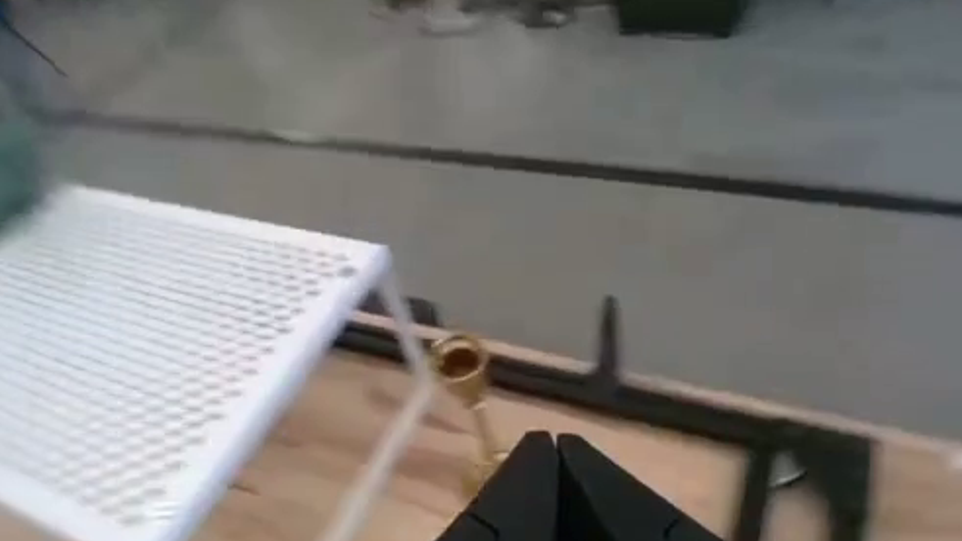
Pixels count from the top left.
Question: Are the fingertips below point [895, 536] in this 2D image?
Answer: No.

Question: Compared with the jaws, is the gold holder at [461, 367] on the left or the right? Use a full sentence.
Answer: To reach the gold holder at [461, 367], the hand has to go left.

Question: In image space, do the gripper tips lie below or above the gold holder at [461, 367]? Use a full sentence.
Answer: The gripper tips appear below the gold holder at [461, 367] in the frame.

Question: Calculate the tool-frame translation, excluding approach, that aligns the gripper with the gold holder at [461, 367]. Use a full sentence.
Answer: To line the gripper up with the gold holder at [461, 367] in its own frame, it should move 2.9 centimeters to the left and 7.6 centimeters down.

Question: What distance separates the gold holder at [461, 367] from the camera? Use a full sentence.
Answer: The camera's distance to the gold holder at [461, 367] comes out to 34.8 centimeters.

